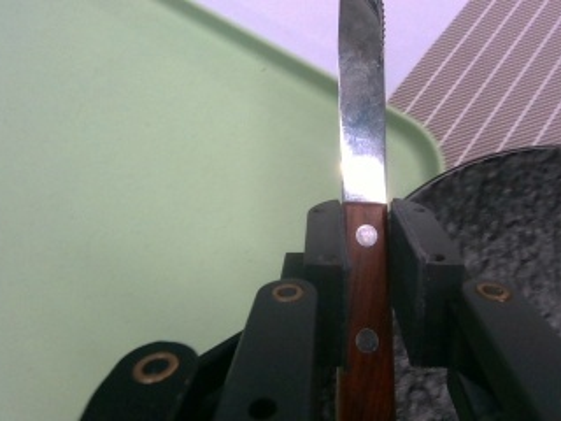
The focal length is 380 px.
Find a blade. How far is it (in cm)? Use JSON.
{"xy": [358, 146], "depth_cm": 10.1}
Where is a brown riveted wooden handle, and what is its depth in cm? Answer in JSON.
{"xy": [365, 376], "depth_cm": 8.7}
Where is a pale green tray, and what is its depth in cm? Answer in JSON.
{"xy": [149, 155], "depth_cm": 20.8}
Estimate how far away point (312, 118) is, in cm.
20.6
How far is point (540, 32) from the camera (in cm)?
21.6
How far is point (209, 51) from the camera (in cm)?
23.0
